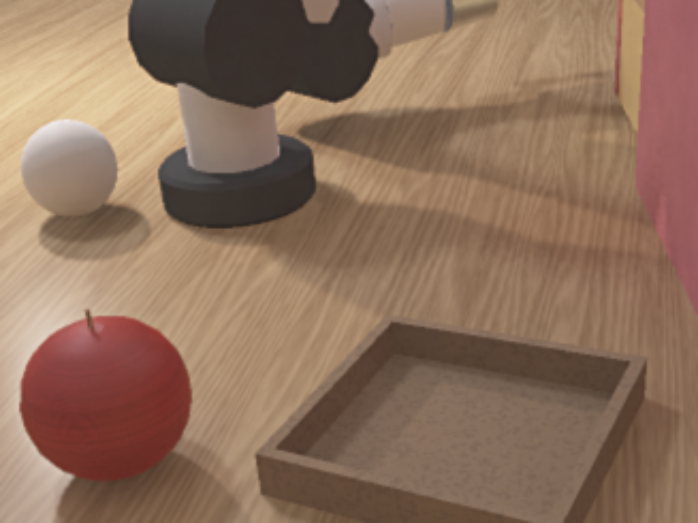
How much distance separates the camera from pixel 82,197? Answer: 80.3 cm
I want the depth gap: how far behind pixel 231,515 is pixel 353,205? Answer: 32.8 cm
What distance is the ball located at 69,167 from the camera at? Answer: 79.1 cm
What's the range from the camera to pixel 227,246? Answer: 75.9 cm
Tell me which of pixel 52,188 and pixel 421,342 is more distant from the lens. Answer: pixel 52,188
